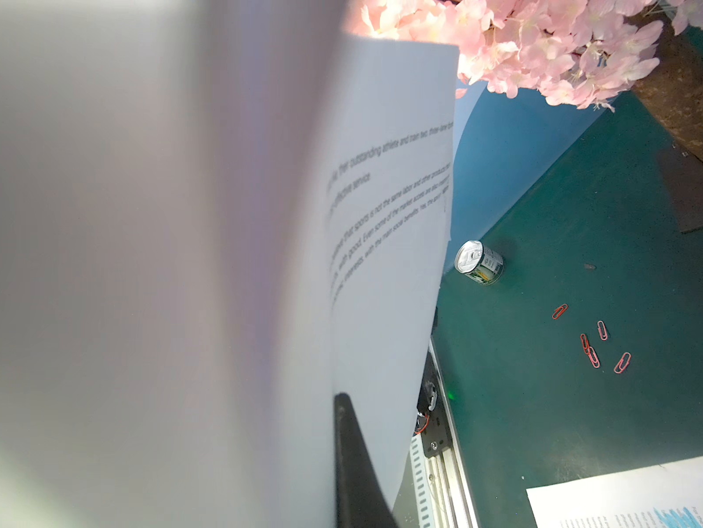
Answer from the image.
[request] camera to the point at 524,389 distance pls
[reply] 0.525 meters
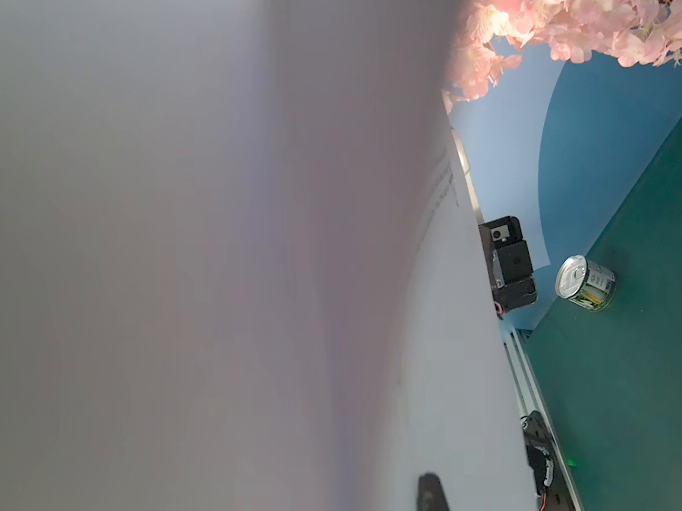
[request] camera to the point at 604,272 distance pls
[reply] 0.606 meters
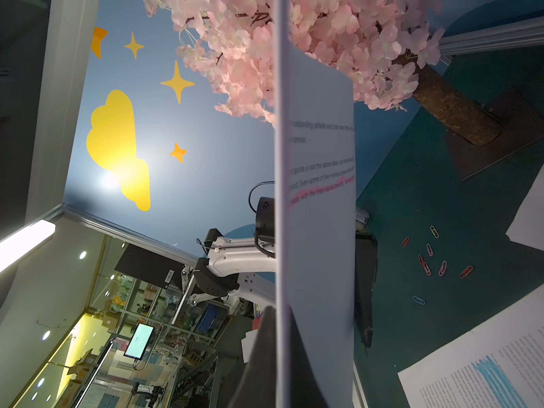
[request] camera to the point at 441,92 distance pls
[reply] 0.409 meters
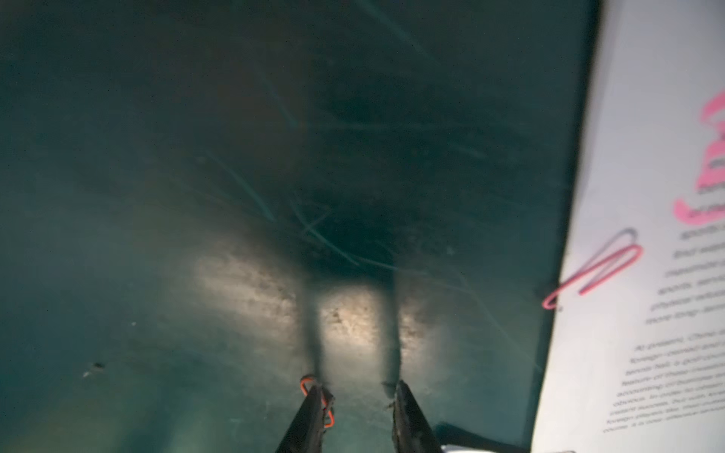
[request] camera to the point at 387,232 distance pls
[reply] 0.070 meters
